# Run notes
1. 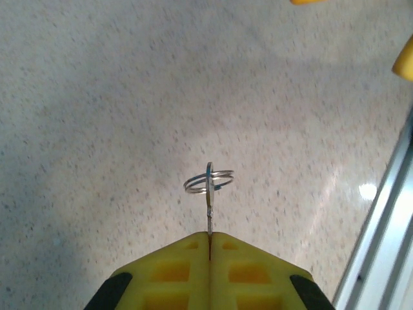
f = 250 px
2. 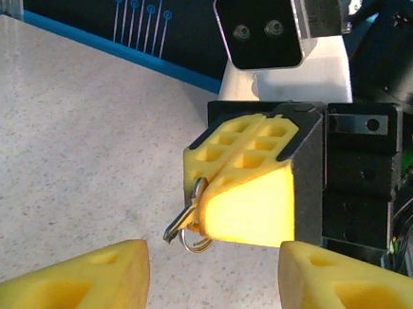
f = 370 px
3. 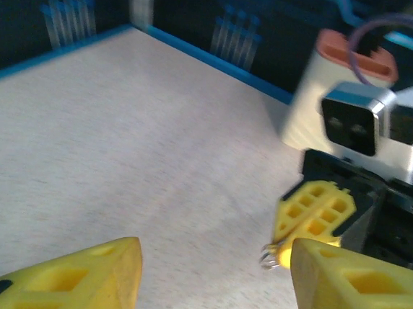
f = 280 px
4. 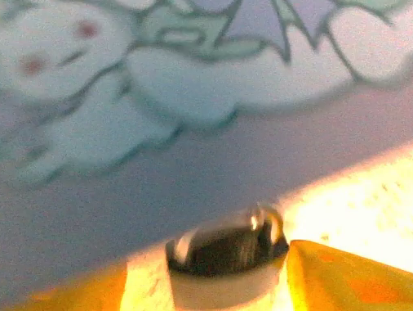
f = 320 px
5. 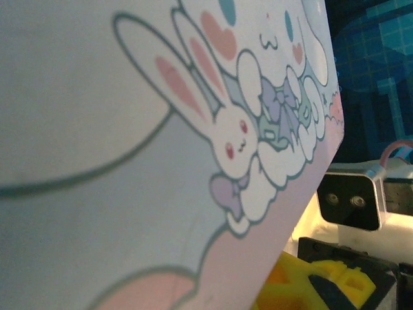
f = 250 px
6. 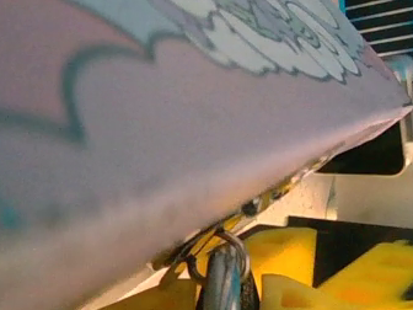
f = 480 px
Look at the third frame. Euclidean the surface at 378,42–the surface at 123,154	18.6 inches
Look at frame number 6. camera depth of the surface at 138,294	3.3 inches
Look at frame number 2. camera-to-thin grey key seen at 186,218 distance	5.3 inches
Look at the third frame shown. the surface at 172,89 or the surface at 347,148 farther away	the surface at 172,89
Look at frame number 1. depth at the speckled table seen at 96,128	11.7 inches
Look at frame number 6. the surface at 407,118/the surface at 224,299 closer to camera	the surface at 224,299
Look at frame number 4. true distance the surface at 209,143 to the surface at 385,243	4.3 inches
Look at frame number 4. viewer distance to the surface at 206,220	1.4 inches
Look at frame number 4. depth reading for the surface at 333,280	2.7 inches
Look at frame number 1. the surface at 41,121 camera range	11.8 inches
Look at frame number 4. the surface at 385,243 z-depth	4.6 inches
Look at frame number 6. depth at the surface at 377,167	7.0 inches
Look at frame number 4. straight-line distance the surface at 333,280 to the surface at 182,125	2.1 inches
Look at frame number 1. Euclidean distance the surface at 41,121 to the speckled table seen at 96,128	2.7 inches
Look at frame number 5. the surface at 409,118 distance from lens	21.5 inches
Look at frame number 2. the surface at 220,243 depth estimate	17.4 inches
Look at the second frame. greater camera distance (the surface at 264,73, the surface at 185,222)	the surface at 264,73
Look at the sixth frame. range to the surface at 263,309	3.1 inches
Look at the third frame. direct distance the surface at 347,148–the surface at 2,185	18.0 inches
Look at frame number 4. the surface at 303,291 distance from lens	3.3 inches
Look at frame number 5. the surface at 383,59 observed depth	22.3 inches
